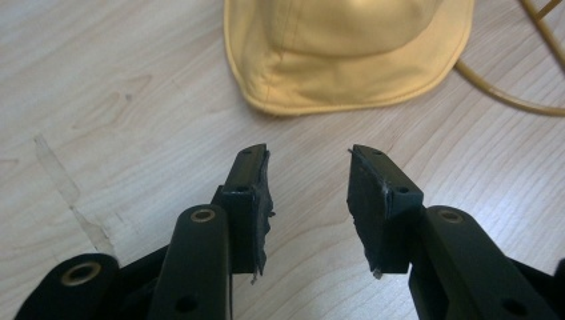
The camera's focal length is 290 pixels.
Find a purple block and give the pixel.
not visible
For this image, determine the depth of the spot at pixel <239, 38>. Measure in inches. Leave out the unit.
8.0
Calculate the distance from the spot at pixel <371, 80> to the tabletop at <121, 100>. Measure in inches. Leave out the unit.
6.6
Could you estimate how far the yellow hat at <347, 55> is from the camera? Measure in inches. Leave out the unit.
6.3
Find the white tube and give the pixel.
no white tube visible
